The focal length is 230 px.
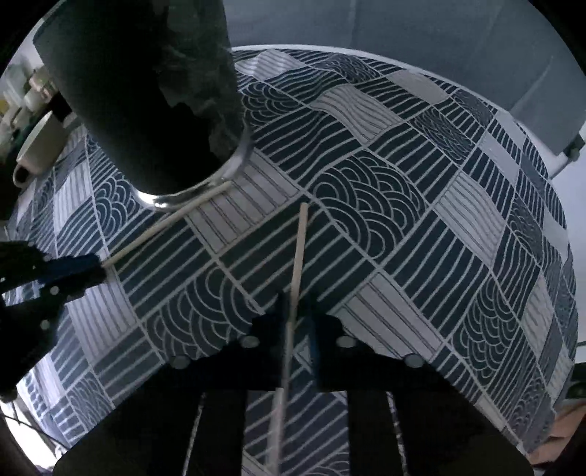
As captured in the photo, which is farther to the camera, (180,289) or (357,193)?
(357,193)

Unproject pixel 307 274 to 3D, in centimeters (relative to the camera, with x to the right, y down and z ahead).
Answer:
(0.9, 1.9, 13.6)

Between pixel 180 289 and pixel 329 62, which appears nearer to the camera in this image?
pixel 180 289

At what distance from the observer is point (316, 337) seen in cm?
8.3

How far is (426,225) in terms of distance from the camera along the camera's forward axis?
0.149 meters

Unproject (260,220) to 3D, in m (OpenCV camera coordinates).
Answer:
(-0.020, -0.016, 0.149)

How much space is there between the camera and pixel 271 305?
0.427 feet

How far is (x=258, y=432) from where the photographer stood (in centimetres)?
10.2

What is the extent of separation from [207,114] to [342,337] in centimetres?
13.4

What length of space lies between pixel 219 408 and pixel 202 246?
10.8cm

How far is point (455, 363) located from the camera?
4.46 inches

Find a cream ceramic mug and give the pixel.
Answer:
(37,147)

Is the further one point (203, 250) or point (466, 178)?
point (466, 178)

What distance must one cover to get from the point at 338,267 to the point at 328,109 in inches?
6.04

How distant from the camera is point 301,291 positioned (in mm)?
133

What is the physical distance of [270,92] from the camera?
20.1 cm

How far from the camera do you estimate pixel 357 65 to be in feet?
0.748

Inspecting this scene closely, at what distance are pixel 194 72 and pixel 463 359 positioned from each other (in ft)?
0.813
